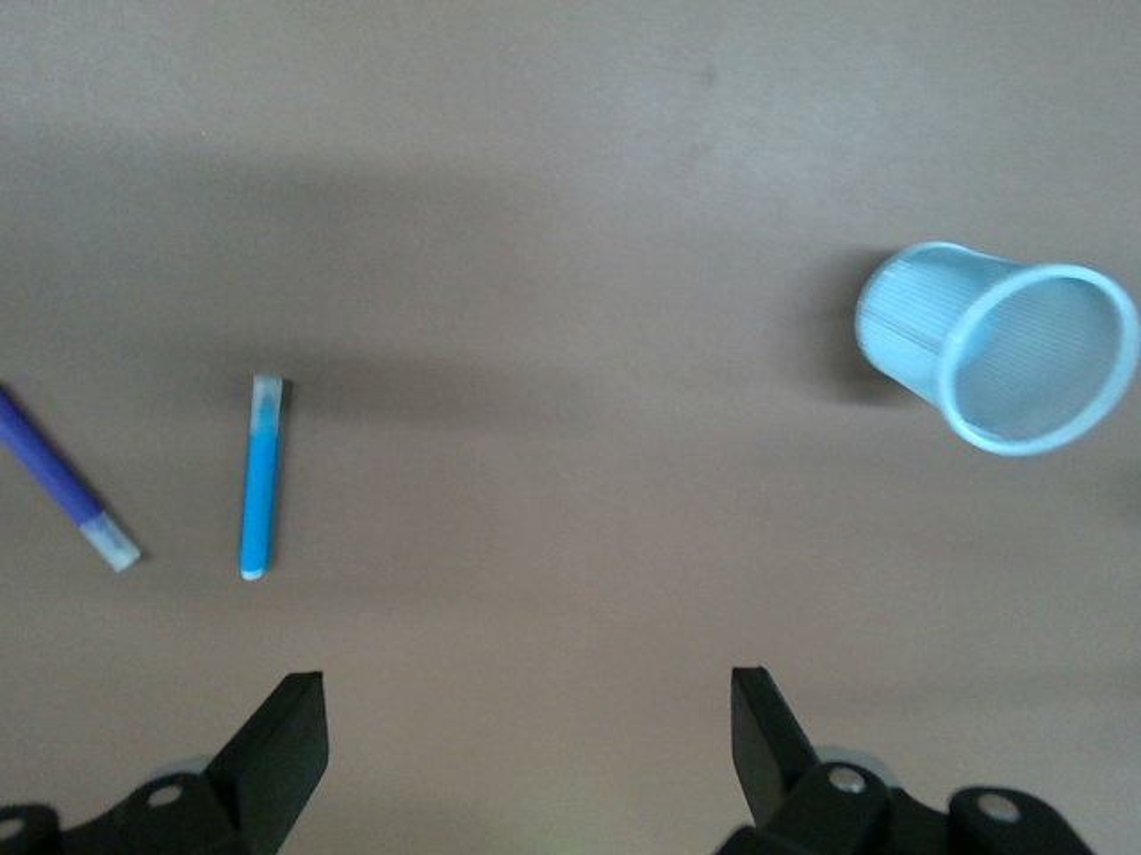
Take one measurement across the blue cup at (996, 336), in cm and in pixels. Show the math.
Actual span ≈ 8.6 cm
Endpoints: (977, 444), (1010, 260)
Span in pixels = √((1010 − 977)² + (444 − 260)²) = 187 px
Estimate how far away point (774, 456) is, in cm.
42.9
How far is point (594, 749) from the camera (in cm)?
51.2
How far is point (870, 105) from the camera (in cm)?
35.7
